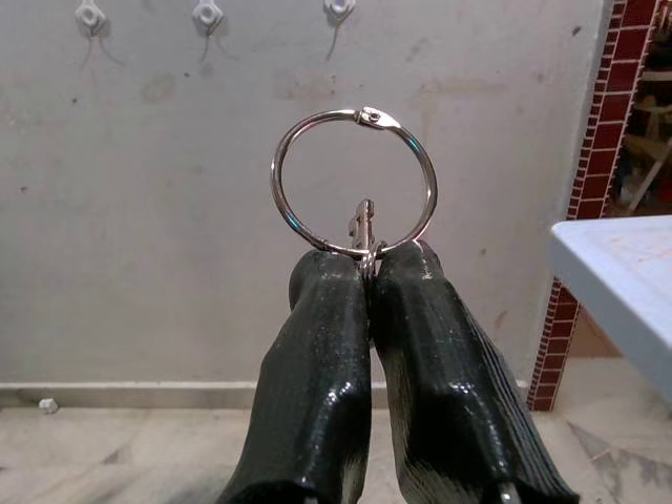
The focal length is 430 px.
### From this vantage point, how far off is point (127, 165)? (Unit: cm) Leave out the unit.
89

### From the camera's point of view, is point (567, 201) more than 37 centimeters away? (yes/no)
Yes.

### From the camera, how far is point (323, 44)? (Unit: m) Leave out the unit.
0.79

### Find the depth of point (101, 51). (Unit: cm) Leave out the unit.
81

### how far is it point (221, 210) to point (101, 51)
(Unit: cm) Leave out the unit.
37

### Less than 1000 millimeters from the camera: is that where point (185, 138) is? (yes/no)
Yes.

